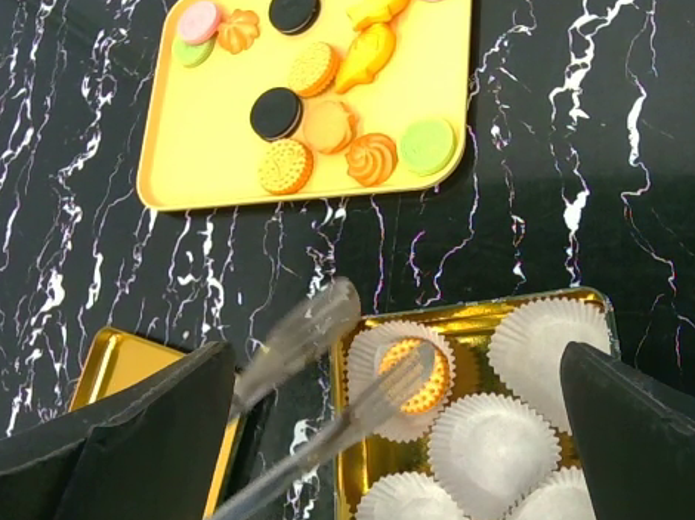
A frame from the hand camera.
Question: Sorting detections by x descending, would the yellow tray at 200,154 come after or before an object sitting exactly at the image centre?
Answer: after

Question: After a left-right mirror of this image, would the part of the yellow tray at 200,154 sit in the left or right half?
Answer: right

